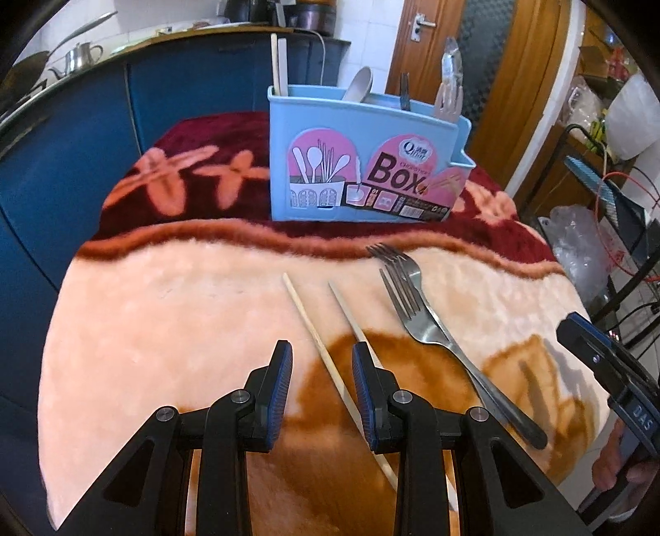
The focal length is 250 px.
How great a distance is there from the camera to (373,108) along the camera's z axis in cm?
13.9

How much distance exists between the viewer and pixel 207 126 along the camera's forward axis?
13.15 inches

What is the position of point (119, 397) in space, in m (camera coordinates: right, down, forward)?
(-0.129, 0.072, 0.108)

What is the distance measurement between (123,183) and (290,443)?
0.33 metres

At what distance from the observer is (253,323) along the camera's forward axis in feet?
0.50

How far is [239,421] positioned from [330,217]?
181 millimetres

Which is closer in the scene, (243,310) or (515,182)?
(243,310)

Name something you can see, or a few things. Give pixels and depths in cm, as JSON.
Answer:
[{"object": "plush peach-and-maroon blanket", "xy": [165, 313], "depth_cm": 14.6}, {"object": "light-blue plastic utensil box", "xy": [363, 164], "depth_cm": 17.7}]

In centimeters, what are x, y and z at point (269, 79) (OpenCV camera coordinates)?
(-20.5, -76.4, 72.0)

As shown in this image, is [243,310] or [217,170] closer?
[243,310]

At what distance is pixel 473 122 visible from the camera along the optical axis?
1001 mm

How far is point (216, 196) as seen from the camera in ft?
0.74

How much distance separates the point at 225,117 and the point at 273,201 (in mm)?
307

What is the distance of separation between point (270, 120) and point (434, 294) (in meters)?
0.17

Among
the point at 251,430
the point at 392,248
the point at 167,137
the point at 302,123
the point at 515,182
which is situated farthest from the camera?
the point at 515,182

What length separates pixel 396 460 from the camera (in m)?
0.11

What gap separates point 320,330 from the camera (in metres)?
0.16

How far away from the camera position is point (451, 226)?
0.24 metres
